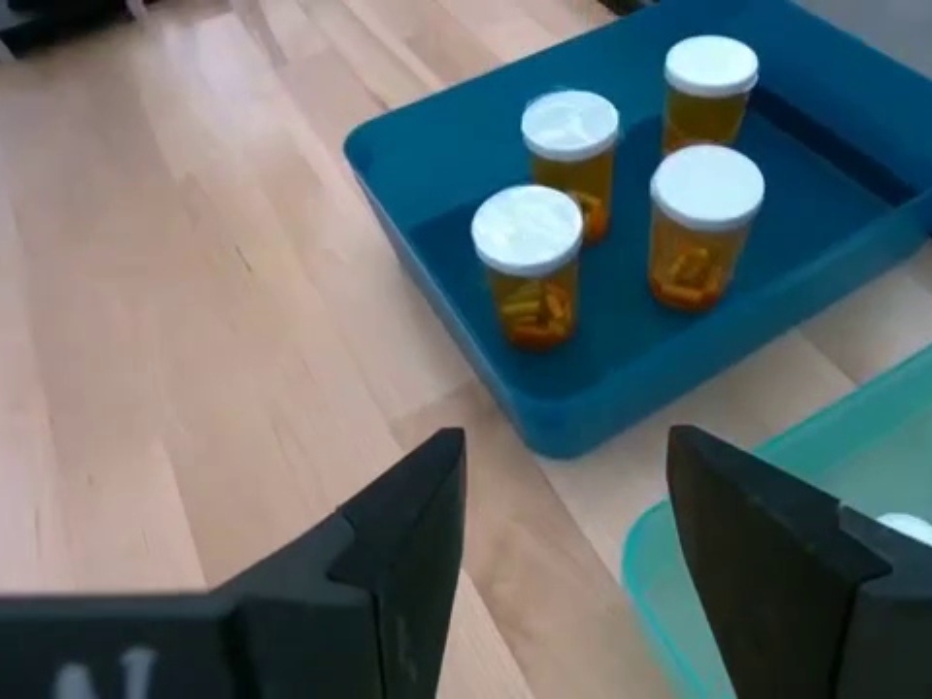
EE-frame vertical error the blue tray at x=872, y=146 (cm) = up 4
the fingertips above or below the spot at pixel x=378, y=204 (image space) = below
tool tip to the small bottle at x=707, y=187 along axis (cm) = 17
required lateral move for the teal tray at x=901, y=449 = right
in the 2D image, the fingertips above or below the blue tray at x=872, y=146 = below
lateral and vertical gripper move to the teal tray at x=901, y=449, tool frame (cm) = right 15, down 8
